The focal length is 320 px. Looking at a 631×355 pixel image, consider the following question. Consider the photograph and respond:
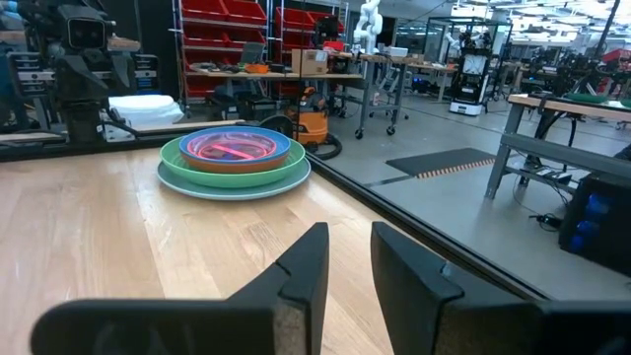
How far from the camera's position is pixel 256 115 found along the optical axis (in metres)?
3.001

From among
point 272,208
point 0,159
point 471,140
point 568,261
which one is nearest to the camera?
point 272,208

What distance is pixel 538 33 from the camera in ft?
15.538

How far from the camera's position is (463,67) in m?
5.311

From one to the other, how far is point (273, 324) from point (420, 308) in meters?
0.043

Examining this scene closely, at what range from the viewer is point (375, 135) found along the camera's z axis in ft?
13.233

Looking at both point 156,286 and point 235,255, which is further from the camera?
point 235,255

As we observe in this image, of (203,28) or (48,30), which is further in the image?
(203,28)

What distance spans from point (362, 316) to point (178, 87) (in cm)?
375.9

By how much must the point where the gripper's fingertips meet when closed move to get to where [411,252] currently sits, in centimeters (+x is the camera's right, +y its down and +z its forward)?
(1.3, 0.0, -2.9)

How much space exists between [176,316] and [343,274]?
0.328m

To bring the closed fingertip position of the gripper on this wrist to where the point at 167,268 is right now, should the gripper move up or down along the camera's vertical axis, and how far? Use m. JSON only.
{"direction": "down", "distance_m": 0.074}

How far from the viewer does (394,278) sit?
0.081 m

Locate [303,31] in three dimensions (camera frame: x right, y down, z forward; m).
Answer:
(-0.149, -1.696, 3.618)

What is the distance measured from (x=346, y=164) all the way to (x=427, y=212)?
98.7 centimetres

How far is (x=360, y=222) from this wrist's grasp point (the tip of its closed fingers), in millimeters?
349

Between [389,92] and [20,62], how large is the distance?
4.194m

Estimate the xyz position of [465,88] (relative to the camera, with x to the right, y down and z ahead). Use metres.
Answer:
(2.534, -1.564, 5.395)

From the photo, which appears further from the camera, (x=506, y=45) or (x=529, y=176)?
(x=506, y=45)

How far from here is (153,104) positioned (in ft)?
7.114

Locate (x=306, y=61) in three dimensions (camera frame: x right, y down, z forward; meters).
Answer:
(-0.100, -1.175, 3.160)

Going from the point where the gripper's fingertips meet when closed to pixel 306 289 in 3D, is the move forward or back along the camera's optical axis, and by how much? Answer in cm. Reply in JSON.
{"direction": "back", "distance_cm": 4.7}

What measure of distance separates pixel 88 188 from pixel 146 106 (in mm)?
1881

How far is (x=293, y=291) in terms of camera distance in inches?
2.40

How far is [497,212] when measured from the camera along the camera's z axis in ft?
7.818

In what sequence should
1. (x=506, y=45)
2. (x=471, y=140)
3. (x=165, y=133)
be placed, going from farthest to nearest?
(x=506, y=45) → (x=471, y=140) → (x=165, y=133)

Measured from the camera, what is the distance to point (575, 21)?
4.453 meters
